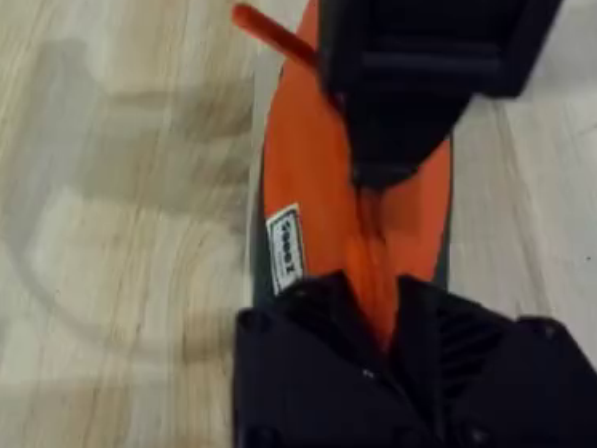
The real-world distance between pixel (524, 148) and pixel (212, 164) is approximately 16.2 centimetres.
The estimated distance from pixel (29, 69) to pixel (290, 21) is 16.4 centimetres.
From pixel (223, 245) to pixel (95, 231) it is 6.7 centimetres.
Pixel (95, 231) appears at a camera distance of 28.7 centimetres.
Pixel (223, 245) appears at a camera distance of 28.5 centimetres.
